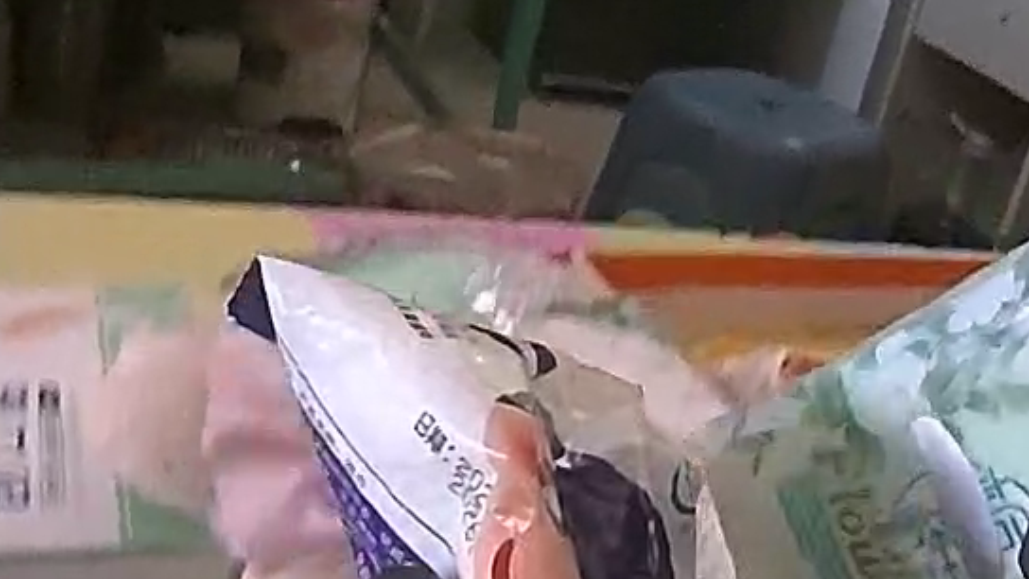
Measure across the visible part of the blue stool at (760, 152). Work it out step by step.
Actual span ≈ 31.6 cm
Edge pixels: (614, 139), (883, 163)
Span in pixels = sqrt((883 - 614)^2 + (163 - 139)^2) = 270 px
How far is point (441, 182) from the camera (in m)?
1.137
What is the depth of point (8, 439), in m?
0.202
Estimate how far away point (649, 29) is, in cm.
248.6
